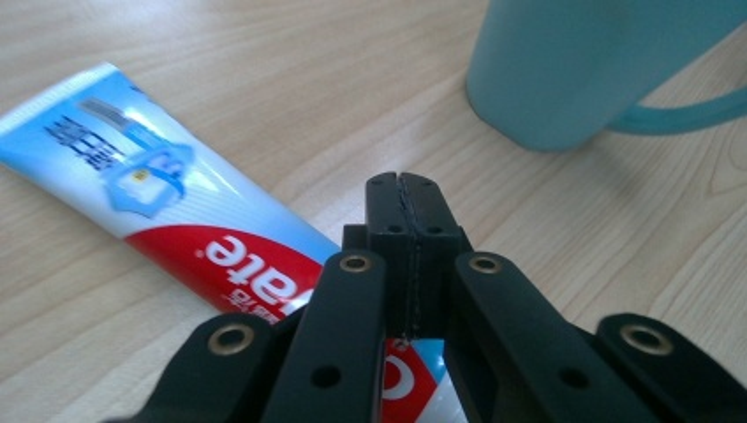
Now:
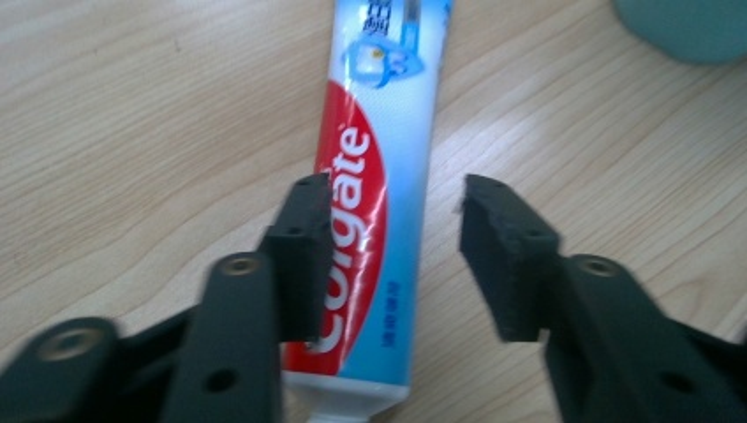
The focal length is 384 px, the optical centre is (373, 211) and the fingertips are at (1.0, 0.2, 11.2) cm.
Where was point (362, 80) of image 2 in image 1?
[161, 204]
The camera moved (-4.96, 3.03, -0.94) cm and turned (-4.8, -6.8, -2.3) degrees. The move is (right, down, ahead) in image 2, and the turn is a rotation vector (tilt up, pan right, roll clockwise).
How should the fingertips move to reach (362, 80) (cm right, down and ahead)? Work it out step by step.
Same point in image 1: (161, 204)
Lens distortion: small
Without the rotation = (161, 204) rotated by (4.8, 6.8, 2.3) degrees = (217, 166)
Parallax in x = 217 − 362 = -145 px
Pixels from centre = 217 − 373 = -156 px
Depth = (focal length × move right − pixels from centre × move ahead) / parallax = (384 × (-4.96) − (-156) × (-0.94)) / (-145) = (-1904.64 − 146.64) / (-145) = -2051.28 / (-145) = 14.1 cm
Right of the camera = (x − centre x) × depth / focal length = (362 − 373) × 14.1 / 384 = -0.4 cm
Down from the camera = (y − centre y) × depth / focal length = (80 − 211) × 14.1 / 384 = -4.8 cm
Offset = (right, down, depth) − fingertips = (-0.4, -4.8, 14.1) − (1.0, 0.2, 11.2) = (-1.4, -5.0, 2.9) cm
Between the fingers? no
